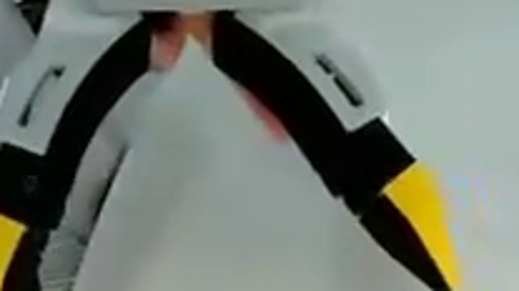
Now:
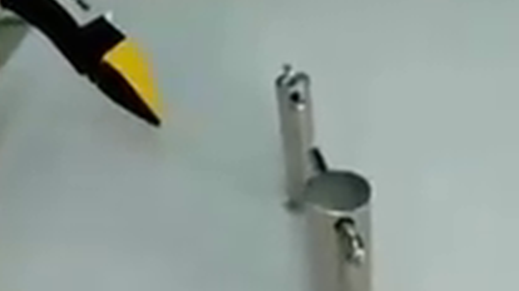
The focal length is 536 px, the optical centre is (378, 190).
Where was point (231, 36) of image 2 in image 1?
[456, 69]
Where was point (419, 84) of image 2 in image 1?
out of view
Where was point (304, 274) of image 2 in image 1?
out of view
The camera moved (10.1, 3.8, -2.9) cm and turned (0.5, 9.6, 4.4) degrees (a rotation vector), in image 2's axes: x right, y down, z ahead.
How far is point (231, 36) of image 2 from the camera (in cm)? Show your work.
Match in image 1: (456, 69)
Lens distortion: too large to triangulate
Estimated depth: about 39.4 cm
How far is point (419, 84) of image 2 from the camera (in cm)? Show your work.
Match in image 1: out of view, so can't triangulate
Estimated depth: about 33.1 cm
